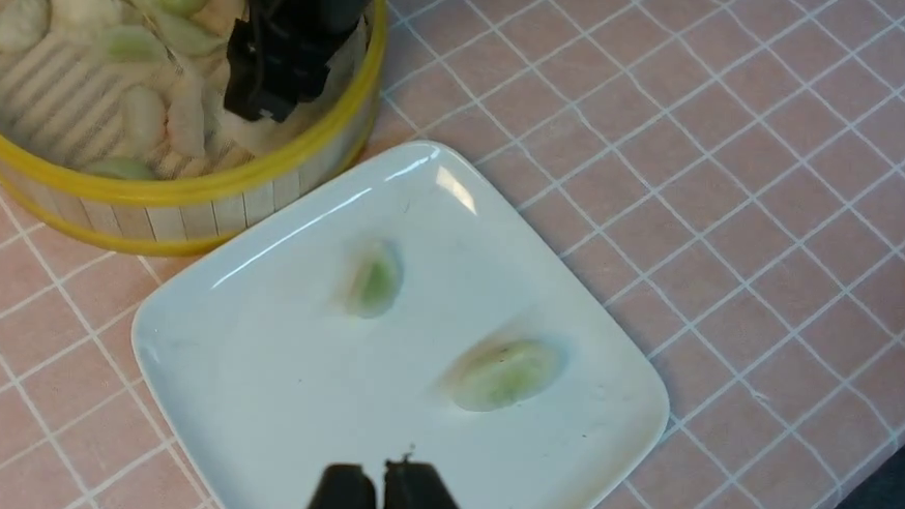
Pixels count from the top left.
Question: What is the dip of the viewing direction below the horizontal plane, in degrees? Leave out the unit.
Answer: 61

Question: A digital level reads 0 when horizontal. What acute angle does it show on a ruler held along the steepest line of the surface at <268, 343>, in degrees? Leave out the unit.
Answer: 3

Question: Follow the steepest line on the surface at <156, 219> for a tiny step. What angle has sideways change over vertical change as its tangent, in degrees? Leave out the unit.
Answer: 0

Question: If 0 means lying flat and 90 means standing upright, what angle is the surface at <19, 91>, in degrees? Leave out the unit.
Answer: 2

